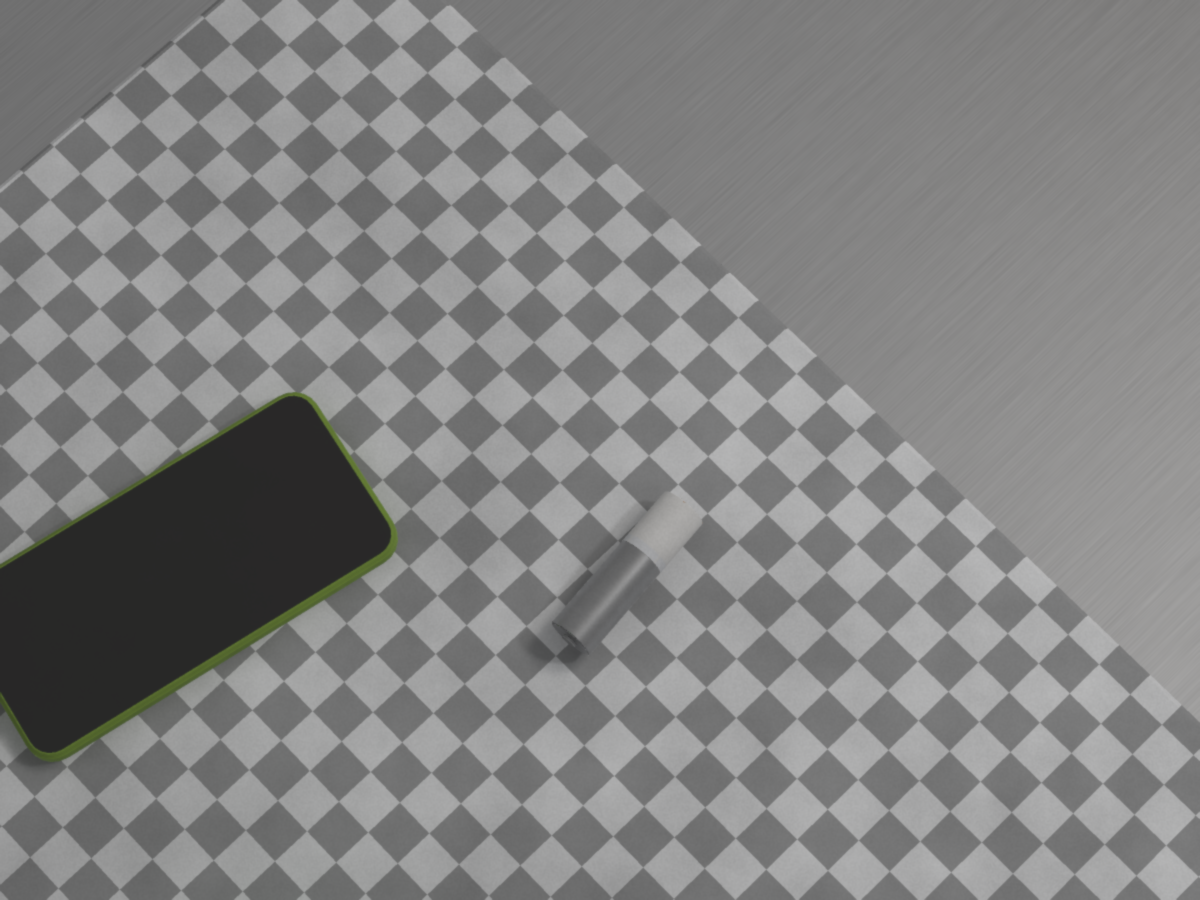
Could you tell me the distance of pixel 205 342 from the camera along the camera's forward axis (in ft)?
3.74

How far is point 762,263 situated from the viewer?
6.594 ft

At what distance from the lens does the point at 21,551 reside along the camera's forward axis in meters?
1.11

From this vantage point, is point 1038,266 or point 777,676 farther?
point 1038,266

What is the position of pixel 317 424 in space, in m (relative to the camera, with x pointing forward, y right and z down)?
(1.121, -0.105, -0.009)

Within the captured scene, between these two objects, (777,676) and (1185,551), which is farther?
(1185,551)

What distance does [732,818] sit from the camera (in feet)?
3.56

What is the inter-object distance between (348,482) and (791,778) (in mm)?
196

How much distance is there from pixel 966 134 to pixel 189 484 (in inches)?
40.51

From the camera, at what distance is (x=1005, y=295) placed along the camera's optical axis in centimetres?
200.2

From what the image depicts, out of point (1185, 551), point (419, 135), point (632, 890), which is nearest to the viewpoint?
point (632, 890)

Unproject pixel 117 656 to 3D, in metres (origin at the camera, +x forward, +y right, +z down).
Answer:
(1.096, -0.176, 0.075)

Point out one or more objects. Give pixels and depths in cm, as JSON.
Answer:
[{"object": "battery", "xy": [627, 573], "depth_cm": 109.3}]

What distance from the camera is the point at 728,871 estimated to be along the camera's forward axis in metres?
1.08

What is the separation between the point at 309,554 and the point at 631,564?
11.9 cm

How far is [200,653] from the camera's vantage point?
3.596ft

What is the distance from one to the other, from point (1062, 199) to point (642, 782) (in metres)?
1.02

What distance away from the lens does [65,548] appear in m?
1.11
